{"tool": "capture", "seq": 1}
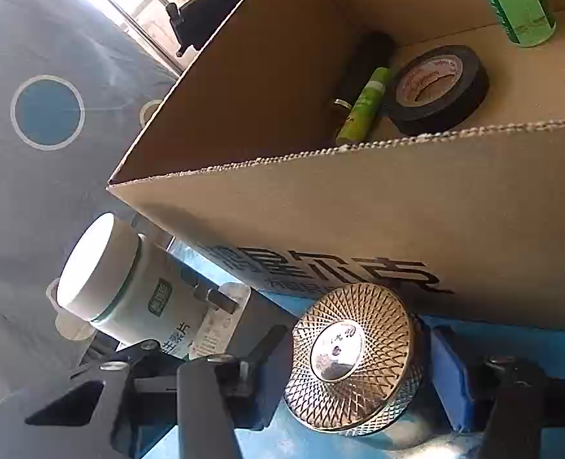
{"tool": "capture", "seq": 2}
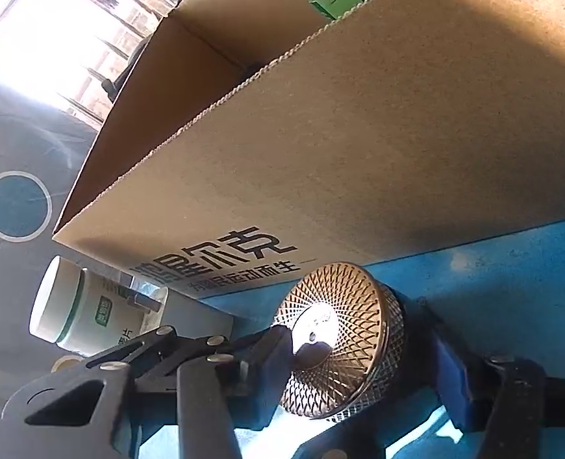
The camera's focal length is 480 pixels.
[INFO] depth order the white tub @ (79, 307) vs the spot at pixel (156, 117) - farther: spot at pixel (156, 117)
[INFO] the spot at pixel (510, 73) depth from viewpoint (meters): 0.101
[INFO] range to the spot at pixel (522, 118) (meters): 0.114
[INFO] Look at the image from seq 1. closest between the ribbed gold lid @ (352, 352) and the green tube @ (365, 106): ribbed gold lid
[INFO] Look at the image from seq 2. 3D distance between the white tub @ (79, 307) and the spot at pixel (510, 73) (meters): 0.253
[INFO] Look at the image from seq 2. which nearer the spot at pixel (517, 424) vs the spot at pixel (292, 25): spot at pixel (517, 424)
